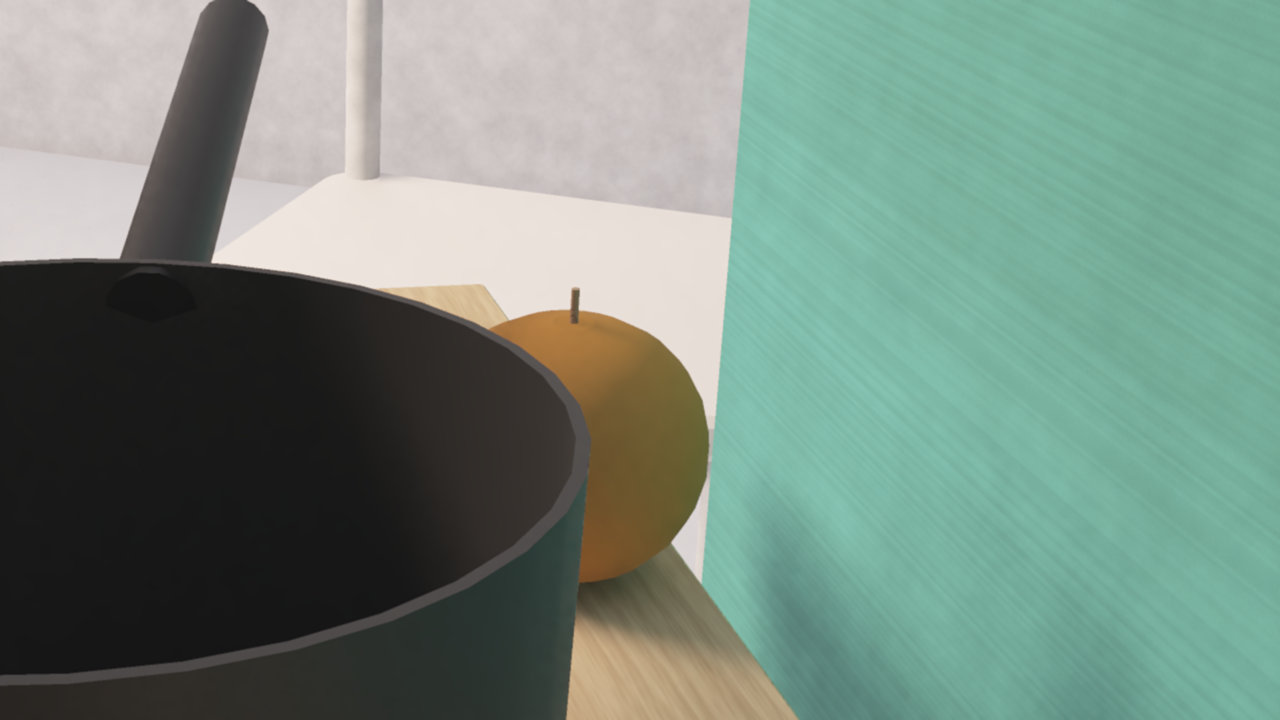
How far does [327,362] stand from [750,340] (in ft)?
1.30

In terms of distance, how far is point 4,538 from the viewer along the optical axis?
499 mm

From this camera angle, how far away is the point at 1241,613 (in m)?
0.54

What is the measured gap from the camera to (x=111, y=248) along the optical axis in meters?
2.88

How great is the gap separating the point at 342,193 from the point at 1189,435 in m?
1.14

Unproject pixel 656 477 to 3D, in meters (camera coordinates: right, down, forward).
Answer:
(0.005, 0.032, 0.564)

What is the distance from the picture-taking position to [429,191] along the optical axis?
5.382ft

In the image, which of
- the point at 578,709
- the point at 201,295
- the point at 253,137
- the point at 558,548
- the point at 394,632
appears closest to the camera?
the point at 394,632

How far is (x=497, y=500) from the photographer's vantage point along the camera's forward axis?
46.1cm

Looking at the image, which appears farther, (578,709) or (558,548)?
(578,709)

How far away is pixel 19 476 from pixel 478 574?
0.19 meters

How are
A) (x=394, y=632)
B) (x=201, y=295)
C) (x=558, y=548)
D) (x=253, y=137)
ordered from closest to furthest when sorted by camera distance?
(x=394, y=632), (x=558, y=548), (x=201, y=295), (x=253, y=137)

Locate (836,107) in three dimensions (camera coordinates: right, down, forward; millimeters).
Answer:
(73, -94, 767)

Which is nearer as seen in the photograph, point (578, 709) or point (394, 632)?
point (394, 632)

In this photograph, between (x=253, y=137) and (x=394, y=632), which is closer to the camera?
(x=394, y=632)

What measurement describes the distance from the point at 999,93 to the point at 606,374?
172mm

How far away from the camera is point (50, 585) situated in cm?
50.8

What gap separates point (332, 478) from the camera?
1.627ft

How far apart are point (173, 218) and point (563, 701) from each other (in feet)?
0.58

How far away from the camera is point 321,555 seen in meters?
0.50

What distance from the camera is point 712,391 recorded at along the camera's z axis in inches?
50.25

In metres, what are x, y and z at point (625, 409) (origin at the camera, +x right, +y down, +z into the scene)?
(-0.004, 0.014, 0.560)

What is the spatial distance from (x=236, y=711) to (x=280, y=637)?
0.654 ft
